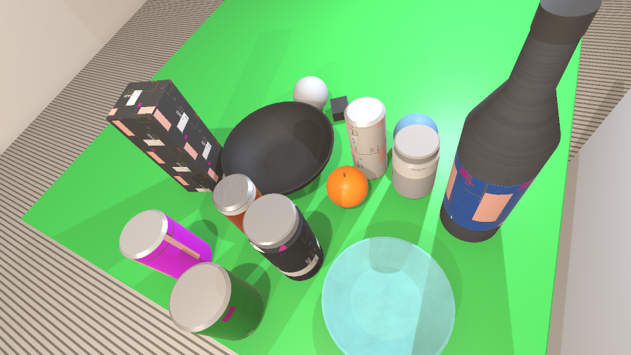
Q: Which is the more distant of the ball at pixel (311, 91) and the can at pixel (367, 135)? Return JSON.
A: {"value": "ball"}
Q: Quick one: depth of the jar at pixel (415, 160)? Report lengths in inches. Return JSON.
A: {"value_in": 14.9}
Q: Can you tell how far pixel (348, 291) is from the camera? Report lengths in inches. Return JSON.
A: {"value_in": 16.0}
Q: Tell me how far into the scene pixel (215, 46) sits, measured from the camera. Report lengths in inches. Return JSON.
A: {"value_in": 31.5}
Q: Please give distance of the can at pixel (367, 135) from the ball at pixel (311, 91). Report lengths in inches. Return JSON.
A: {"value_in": 7.6}
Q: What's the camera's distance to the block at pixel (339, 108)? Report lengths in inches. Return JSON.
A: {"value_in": 22.2}
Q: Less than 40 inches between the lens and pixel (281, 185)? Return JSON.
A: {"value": true}
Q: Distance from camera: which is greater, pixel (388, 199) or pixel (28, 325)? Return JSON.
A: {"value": "pixel (28, 325)"}
